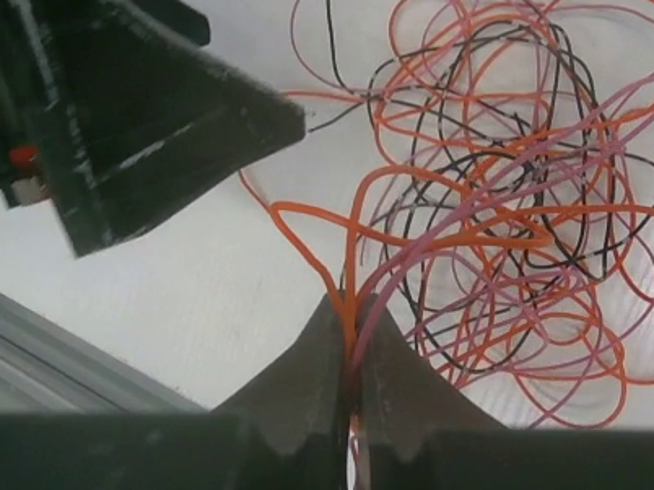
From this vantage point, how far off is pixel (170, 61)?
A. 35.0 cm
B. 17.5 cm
B
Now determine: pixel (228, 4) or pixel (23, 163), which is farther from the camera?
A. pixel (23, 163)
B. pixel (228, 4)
B
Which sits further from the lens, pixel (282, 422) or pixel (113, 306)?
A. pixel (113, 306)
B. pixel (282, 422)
A
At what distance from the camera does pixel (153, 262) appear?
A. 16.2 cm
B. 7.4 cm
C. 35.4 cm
C
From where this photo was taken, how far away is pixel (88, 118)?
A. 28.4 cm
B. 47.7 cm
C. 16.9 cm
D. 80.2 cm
C
